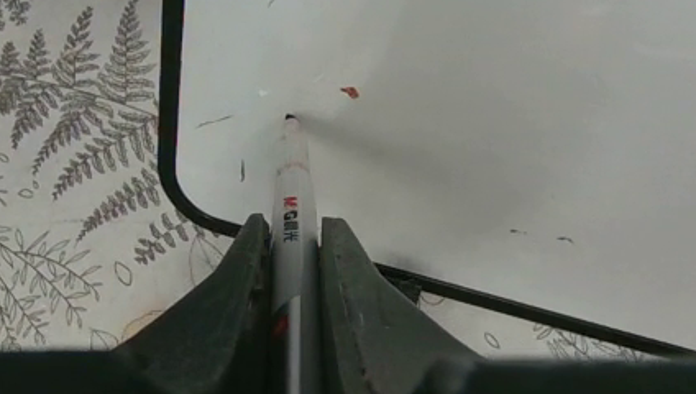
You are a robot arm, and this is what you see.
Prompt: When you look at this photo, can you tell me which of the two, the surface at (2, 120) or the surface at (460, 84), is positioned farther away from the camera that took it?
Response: the surface at (2, 120)

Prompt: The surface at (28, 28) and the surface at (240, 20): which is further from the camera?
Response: the surface at (28, 28)

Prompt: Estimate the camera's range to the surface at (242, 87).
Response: 0.193 m

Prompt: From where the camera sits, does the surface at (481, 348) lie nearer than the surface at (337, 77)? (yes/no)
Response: no

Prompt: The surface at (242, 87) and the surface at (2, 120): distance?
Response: 0.114 m

